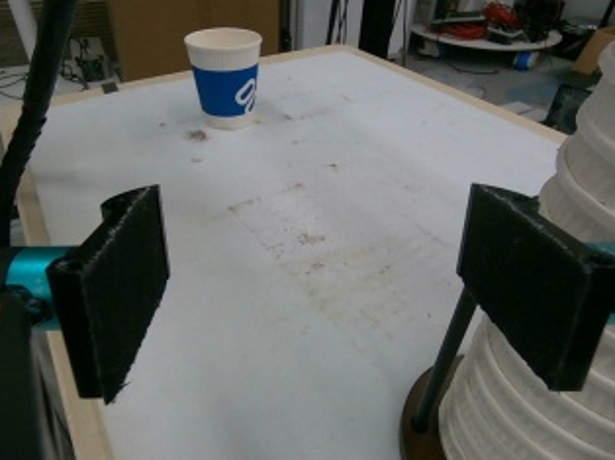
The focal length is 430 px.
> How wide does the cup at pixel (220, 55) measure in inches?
2.5 inches
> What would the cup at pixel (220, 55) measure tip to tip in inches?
4.4 inches
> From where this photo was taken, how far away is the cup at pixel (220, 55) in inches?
16.7 inches
